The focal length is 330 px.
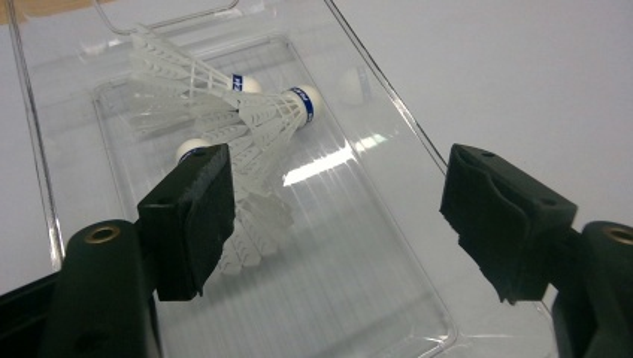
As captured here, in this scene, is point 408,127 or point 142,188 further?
point 408,127

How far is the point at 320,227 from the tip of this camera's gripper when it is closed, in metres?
0.104

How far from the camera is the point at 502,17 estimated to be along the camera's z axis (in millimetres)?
306

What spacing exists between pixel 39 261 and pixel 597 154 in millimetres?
386

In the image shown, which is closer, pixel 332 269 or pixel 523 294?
pixel 523 294

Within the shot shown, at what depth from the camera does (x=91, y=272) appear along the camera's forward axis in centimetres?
6.1

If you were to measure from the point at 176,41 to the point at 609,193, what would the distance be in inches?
13.71

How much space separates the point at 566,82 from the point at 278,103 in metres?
0.255

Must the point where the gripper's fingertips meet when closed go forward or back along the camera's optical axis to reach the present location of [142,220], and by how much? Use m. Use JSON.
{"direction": "back", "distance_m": 0.036}

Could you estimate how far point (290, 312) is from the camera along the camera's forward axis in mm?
184

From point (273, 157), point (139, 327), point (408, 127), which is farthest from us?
point (408, 127)

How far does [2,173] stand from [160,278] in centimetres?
20.7

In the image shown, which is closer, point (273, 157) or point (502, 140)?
point (273, 157)

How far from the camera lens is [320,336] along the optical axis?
180 mm

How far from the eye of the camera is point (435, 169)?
230 mm

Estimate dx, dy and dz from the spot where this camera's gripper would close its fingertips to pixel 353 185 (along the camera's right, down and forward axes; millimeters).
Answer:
(20, 9, 112)

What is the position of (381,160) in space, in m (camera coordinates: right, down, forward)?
(0.046, -0.013, 0.229)

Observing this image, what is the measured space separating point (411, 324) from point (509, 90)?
207 mm

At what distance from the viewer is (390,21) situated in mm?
289

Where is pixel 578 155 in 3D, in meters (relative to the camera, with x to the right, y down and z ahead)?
(0.200, -0.018, 0.245)

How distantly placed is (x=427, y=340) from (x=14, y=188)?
266mm

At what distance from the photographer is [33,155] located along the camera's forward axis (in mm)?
209

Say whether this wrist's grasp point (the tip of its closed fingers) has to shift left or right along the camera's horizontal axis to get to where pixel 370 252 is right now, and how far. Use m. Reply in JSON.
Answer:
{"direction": "right", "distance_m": 0.029}

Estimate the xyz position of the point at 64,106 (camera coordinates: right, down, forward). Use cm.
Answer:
(-17.7, -5.1, 22.6)

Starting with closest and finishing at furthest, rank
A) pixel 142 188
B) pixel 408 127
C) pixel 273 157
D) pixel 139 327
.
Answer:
pixel 139 327 → pixel 273 157 → pixel 142 188 → pixel 408 127

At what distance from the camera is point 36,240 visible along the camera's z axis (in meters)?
0.188

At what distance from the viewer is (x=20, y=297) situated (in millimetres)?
63
